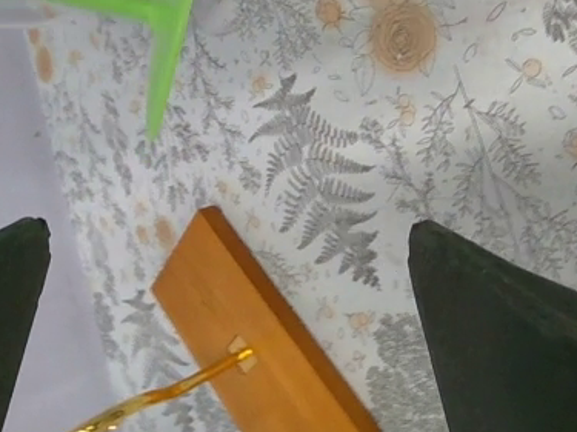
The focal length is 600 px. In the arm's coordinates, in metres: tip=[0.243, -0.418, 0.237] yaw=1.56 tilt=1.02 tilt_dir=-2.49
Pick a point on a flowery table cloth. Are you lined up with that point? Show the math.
Flowery table cloth: at (471, 36)
Spot straight below the gripper: (540, 148)
Offset right in the picture: about -0.039 m
Offset up in the picture: about 0.059 m
Picture right, in the arm's axes = (cos(yaw), sin(yaw)) = (cos(1.56), sin(1.56)) = (0.011, 1.000)
Picture up, in the arm's axes = (-sin(yaw), cos(yaw)) = (-1.000, 0.011)
Move = offset right * picture right + offset up * picture up = -0.039 * (0.011, 1.000) + 0.059 * (-1.000, 0.011) = (-0.059, -0.038) m
Goal = tip + move = (0.243, -0.418) + (-0.059, -0.038) = (0.184, -0.456) m
Distance to move = sqrt((-0.059)^2 + (-0.038)^2) = 0.070 m
Lined up (within 0.02 m)? 0.070 >= 0.02, so no
